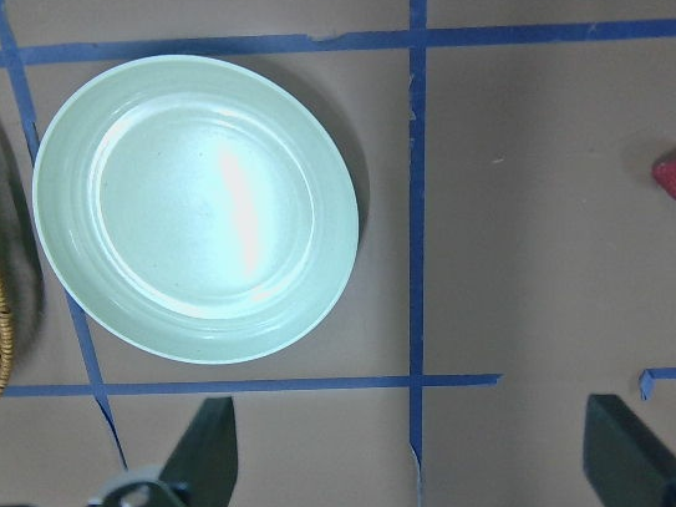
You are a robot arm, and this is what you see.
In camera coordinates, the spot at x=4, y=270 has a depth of 16.0 inches.
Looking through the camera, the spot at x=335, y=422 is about 17.5 inches away.
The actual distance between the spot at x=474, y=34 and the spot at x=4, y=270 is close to 13.5 inches.
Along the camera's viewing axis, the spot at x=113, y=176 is 14.5 inches out.
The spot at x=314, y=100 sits 13.8 inches from the camera.
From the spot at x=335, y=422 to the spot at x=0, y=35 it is 13.1 inches.
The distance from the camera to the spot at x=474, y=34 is 13.1 inches.
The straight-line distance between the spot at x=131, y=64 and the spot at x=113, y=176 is 3.0 inches.
